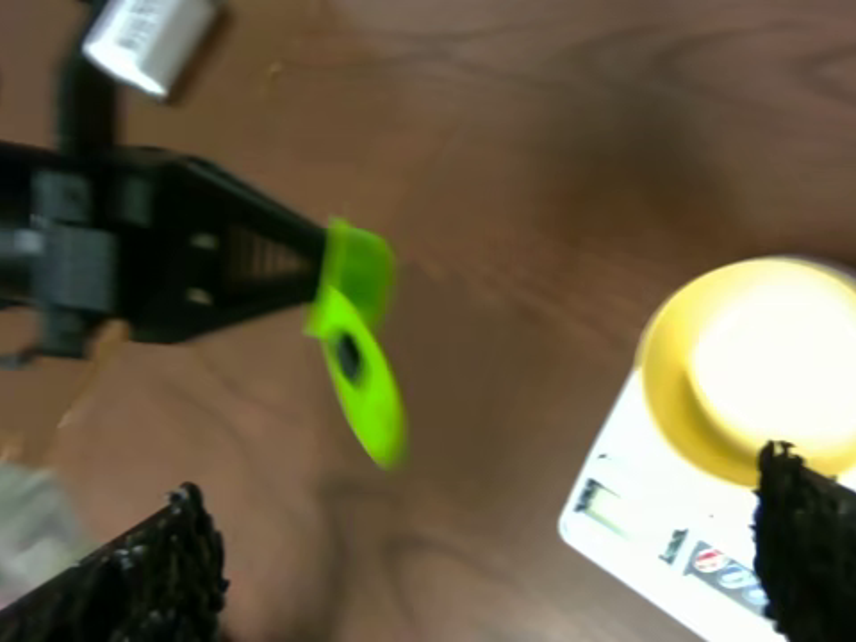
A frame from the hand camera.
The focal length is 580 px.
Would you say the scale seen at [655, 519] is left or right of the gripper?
Right
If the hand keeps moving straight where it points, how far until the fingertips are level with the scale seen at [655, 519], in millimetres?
191 mm
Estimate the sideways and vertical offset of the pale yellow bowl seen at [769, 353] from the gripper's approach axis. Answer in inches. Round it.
Right by 7 in and down by 3 in
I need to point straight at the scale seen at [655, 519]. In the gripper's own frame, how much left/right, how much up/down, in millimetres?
Right by 112 mm and down by 180 mm
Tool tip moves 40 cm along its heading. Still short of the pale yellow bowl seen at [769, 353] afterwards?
No
